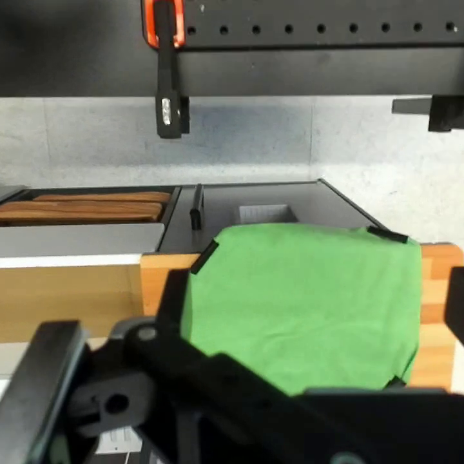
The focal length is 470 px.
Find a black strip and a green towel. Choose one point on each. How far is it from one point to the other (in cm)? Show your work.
Black strip: at (375, 231), depth ≈ 58.0 cm
Green towel: at (303, 295), depth ≈ 56.7 cm
Offset across the image ≈ 11.8 cm
Depth offset = 58.0 - 56.7 = 1.3 cm
Distance = sqrt(offset across the image^2 + depth offset^2) = sqrt(11.8^2 + 1.3^2) = 11.9 cm
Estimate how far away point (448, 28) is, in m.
0.373
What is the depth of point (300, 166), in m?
1.107
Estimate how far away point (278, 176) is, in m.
1.115
